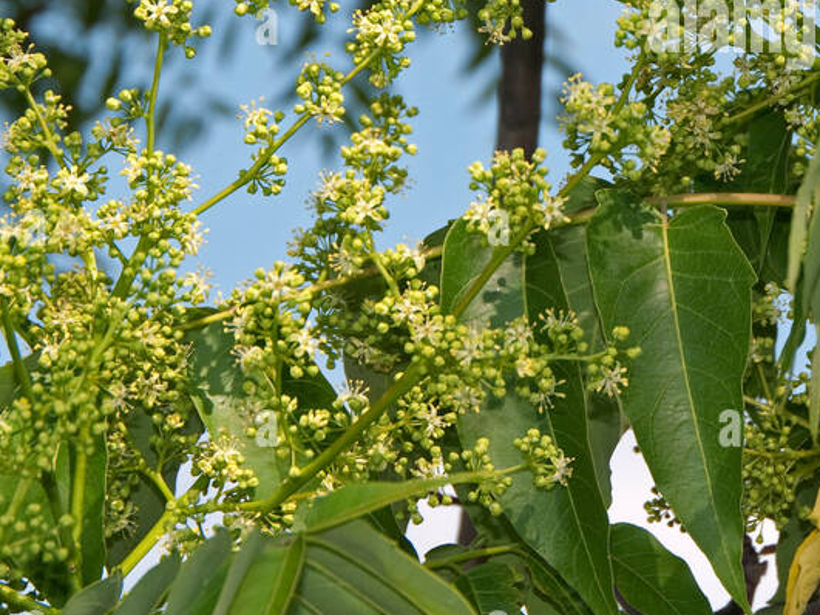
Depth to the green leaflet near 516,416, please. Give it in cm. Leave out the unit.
70.6
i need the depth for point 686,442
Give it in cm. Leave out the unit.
69.6
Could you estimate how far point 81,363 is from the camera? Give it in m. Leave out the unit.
0.649
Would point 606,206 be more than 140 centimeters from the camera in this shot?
No
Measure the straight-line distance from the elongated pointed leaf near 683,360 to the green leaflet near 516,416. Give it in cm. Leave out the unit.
4.6
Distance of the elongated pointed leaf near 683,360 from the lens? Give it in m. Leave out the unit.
0.704
